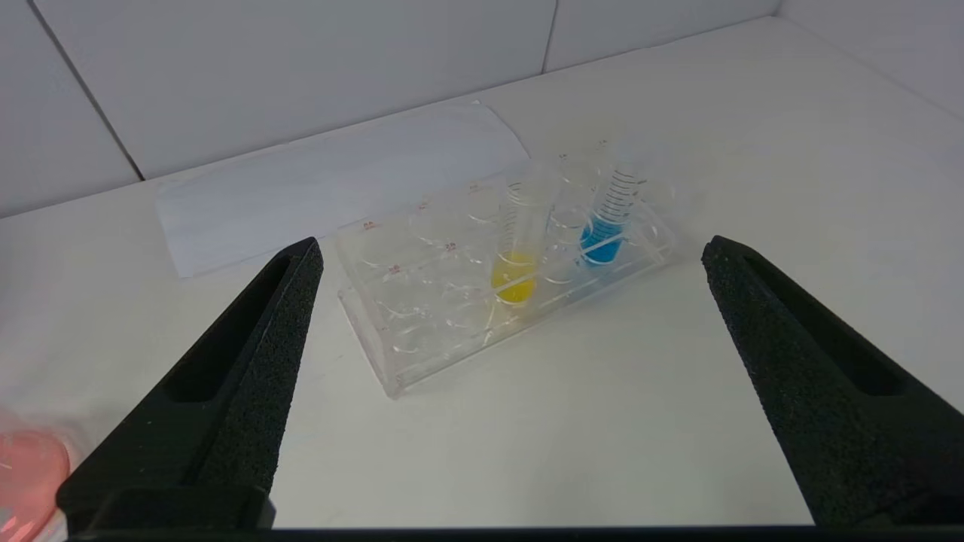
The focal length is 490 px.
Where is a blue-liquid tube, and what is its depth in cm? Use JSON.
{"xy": [617, 190], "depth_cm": 29.4}
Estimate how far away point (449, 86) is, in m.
0.483
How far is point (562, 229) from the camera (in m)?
0.394
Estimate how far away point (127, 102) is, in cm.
34.6
